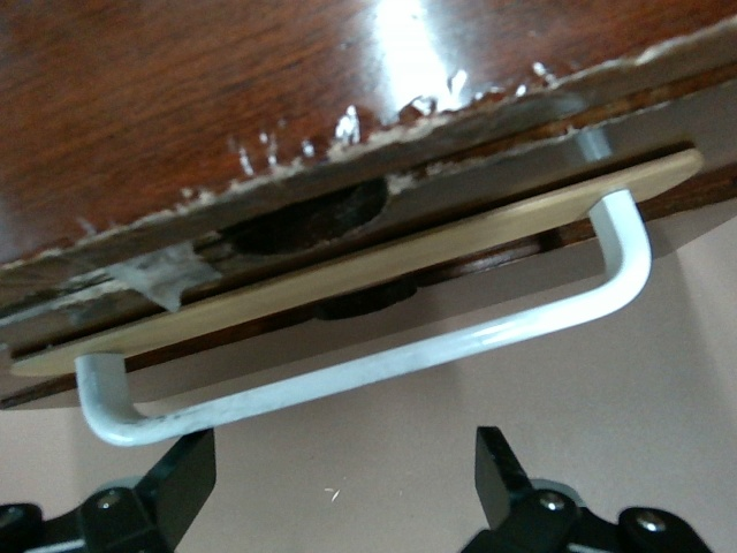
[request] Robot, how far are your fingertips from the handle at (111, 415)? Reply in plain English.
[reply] It measures 7.8 centimeters.
